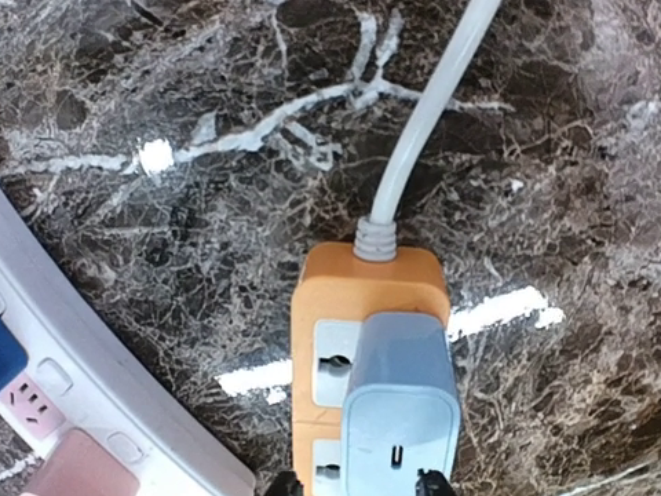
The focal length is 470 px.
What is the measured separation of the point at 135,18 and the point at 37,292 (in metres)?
0.110

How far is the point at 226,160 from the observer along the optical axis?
16.1 centimetres

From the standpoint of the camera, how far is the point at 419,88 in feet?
0.479

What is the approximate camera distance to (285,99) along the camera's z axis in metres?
0.152

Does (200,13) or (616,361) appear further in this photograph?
(616,361)

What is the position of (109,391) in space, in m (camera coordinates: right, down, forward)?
(-0.088, 0.056, 0.168)

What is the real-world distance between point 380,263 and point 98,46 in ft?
0.426

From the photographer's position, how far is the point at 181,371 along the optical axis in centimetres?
19.4

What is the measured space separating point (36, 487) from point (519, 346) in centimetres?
19.7

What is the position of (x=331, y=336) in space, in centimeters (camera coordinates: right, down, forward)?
(0.0, 2.7, 14.5)

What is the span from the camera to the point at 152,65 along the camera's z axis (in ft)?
0.498

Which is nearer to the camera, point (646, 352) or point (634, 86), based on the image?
point (634, 86)

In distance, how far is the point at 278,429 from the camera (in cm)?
19.9

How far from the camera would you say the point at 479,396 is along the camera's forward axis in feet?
0.599

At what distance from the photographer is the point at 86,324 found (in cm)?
17.6

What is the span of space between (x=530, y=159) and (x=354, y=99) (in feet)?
0.207

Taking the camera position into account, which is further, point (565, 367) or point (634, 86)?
point (565, 367)
